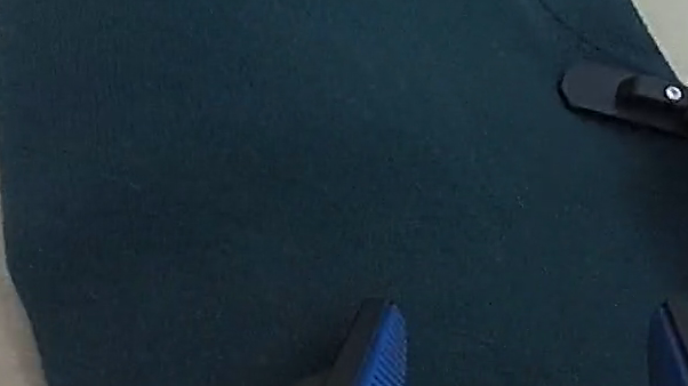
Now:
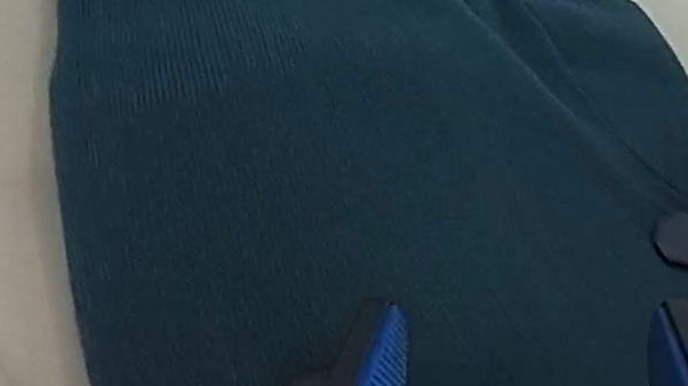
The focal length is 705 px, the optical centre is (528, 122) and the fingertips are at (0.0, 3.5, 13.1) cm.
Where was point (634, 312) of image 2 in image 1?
[539, 153]
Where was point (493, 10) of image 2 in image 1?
out of view
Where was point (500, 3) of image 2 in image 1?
out of view
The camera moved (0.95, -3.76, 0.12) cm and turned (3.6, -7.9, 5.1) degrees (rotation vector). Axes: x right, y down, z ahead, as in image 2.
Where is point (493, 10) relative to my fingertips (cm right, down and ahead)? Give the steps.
In image 1: out of view, so can't triangulate
Depth ~ 30.2 cm
Right of the camera = (x - centre x) * depth / focal length = (493 - 528) * 30.2 / 705 = -1.5 cm
Down from the camera = (y - centre y) * depth / focal length = (10 - 122) * 30.2 / 705 = -4.8 cm
Offset = (right, down, depth) - fingertips = (-1.5, -4.8, 30.2) - (0.0, 3.5, 13.1) = (-1.5, -8.3, 17.1) cm
If I closed now, would that point be between the fingertips? no
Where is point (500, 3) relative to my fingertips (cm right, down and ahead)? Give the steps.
In image 1: out of view, so can't triangulate
Depth ~ 30.6 cm
Right of the camera = (x - centre x) * depth / focal length = (500 - 528) * 30.6 / 705 = -1.2 cm
Down from the camera = (y - centre y) * depth / focal length = (3 - 122) * 30.6 / 705 = -5.2 cm
Offset = (right, down, depth) - fingertips = (-1.2, -5.2, 30.6) - (0.0, 3.5, 13.1) = (-1.2, -8.7, 17.5) cm
If I closed now, would that point be between the fingertips? no
